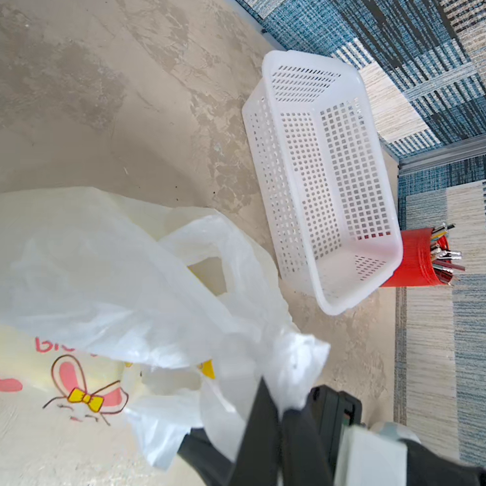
Longest side of the white perforated basket — how long?
Answer: around 14.2 inches
